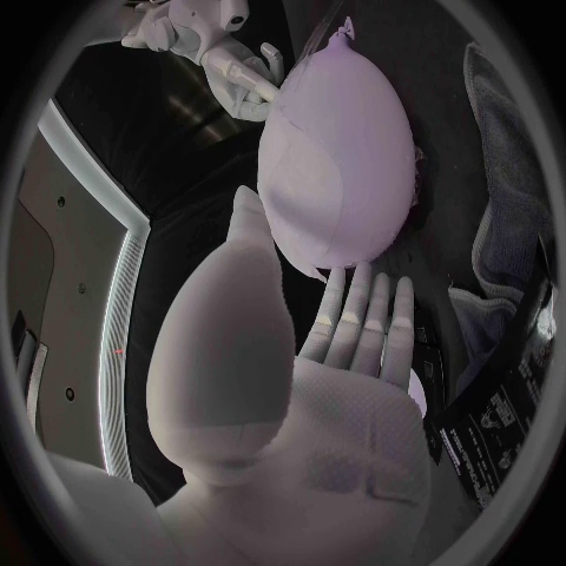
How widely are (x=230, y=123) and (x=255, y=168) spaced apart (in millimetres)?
339

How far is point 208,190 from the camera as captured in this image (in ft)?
3.343

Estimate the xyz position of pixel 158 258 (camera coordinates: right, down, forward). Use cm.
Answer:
(-96.8, -15.9, 98.9)

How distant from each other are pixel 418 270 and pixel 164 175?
1.541m

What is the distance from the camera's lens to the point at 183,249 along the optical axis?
36.45 inches

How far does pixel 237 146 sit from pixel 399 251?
4.035 ft

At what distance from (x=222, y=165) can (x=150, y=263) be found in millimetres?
844

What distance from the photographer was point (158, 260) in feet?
3.239

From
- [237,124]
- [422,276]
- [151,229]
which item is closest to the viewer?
[422,276]

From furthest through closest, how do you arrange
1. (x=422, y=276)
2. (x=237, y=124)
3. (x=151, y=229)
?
(x=151, y=229) > (x=237, y=124) > (x=422, y=276)

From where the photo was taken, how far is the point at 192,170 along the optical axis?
3.316ft

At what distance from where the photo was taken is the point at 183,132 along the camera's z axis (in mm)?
777

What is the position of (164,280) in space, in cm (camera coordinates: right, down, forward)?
(-82.1, -2.7, 90.4)

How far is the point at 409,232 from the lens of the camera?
0.492 feet

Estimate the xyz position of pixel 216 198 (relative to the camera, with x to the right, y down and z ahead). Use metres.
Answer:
(-0.473, -0.470, 0.974)

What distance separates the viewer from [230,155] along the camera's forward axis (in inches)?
40.03

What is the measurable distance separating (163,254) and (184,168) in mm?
557

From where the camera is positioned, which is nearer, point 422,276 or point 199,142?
point 422,276

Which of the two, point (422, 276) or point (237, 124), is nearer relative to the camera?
point (422, 276)

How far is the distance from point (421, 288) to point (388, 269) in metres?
0.080

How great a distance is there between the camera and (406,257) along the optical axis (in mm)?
168

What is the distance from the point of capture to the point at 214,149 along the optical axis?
3.121 ft

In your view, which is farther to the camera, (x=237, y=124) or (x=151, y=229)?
(x=151, y=229)
